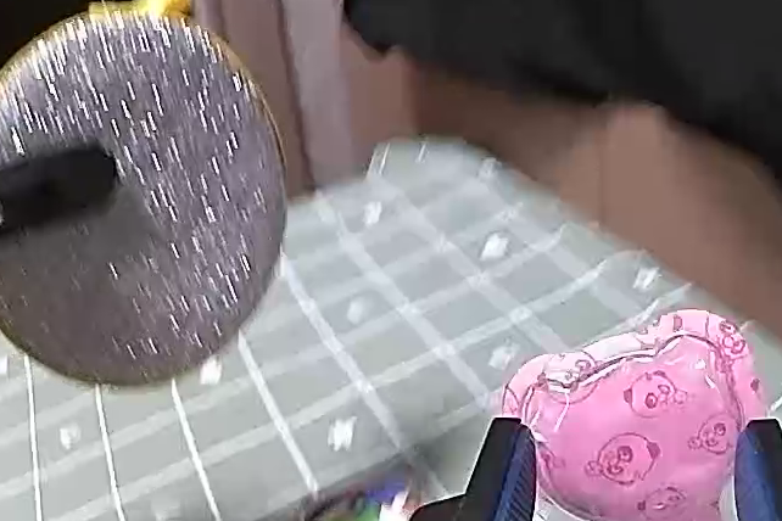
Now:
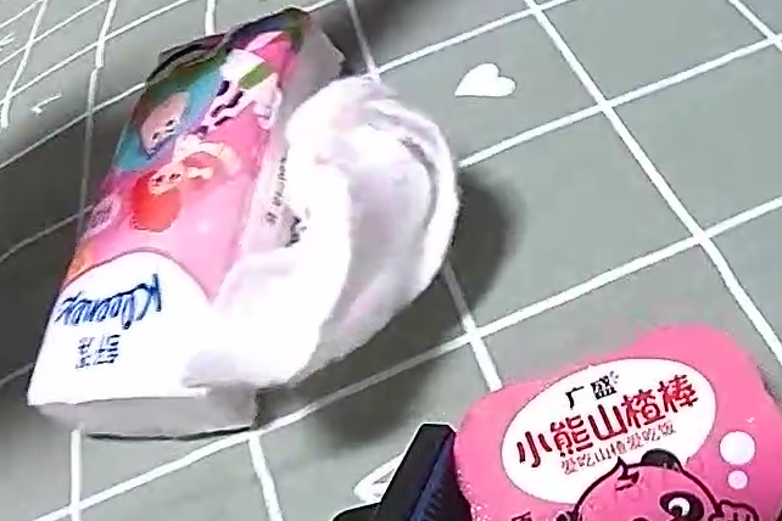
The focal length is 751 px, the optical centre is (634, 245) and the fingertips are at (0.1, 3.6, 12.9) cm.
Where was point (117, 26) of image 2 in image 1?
[203, 447]
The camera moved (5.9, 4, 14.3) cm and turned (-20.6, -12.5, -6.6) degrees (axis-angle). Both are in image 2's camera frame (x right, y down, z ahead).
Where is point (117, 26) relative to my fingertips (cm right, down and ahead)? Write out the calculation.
Same point in image 1: (203, 447)
Lens distortion: too large to triangulate
Depth by eye ≈ 23.3 cm
Right of the camera ≈ -20.2 cm
Down from the camera ≈ -8.6 cm
From the fingertips = (right, down, depth) - fingertips = (-20.2, -8.6, 23.3) - (0.1, 3.6, 12.9) = (-20.3, -12.2, 10.4) cm
Between the fingers? no
